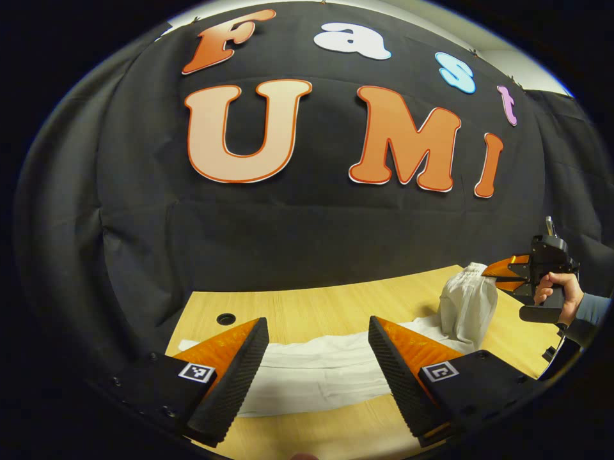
The surface at (408,183) is it farther from camera than the surface at (208,329)? -> yes
How far away from the viewer does the surface at (265,291) sit in cm? No need to be exact. -> 67
Tell me the distance from the viewpoint to the surface at (442,161). I need it in cm. No need to be exact. -> 52
Taking depth into account, what's the distance between the surface at (208,329) and the surface at (193,341) in cm? No need to be exact. -> 7
Is the camera more than 20 cm away from the surface at (246,113)? -> yes
How far does the surface at (246,113) sit from the surface at (408,183) in cm? No need to be exact. -> 50
What's the depth of the surface at (199,312) in this frame in cm? No need to be exact. -> 53
